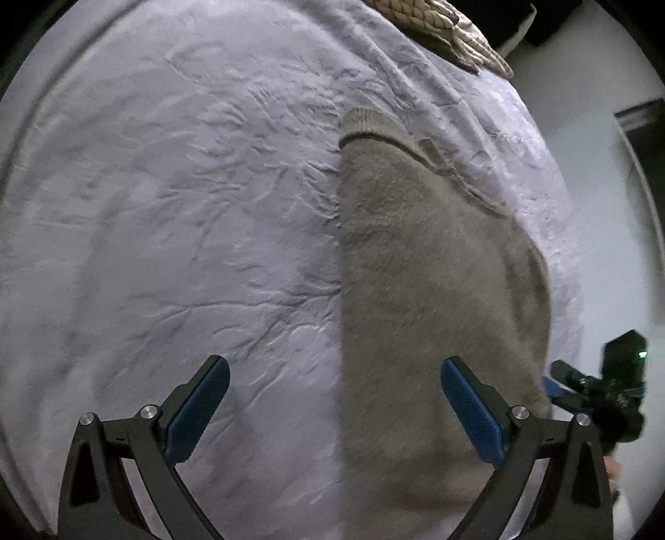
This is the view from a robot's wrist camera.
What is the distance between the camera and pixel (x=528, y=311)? 7.4 inches.
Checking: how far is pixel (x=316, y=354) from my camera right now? 5.7 inches.
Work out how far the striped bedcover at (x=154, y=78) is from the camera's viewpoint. Not in this picture.
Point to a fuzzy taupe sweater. (x=423, y=290)
